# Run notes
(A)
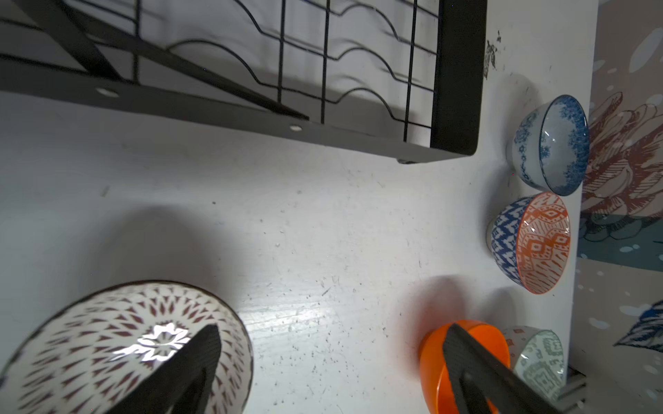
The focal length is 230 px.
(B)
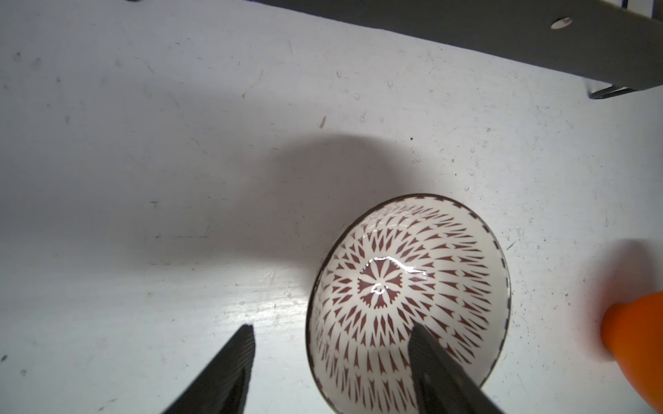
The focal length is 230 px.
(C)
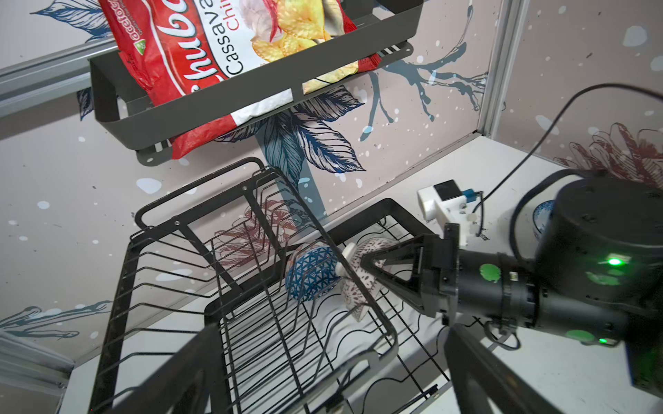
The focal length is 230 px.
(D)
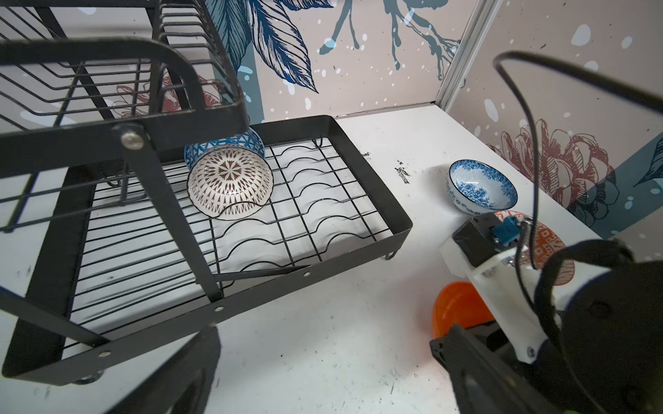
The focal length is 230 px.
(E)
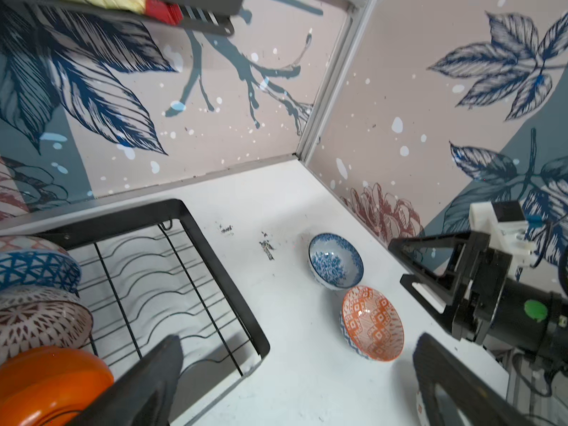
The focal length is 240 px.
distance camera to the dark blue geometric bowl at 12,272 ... 243 mm
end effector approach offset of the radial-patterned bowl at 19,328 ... 124 mm
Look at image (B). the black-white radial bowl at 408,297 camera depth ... 163 mm
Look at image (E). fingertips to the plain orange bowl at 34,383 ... left 208 mm / down 116 mm / forward 53 mm
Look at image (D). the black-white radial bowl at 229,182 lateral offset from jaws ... left 156 mm
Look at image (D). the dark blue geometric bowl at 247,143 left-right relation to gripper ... left
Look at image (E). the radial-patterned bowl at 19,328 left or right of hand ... left
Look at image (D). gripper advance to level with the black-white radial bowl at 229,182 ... 287 mm
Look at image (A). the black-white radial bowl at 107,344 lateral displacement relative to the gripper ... left 151 mm
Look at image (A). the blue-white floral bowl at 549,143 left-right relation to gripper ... right
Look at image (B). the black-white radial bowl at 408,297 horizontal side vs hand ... right
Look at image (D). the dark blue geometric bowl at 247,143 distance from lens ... 352 mm
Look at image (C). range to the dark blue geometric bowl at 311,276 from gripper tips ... 318 mm
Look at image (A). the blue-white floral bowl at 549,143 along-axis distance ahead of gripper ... 273 mm
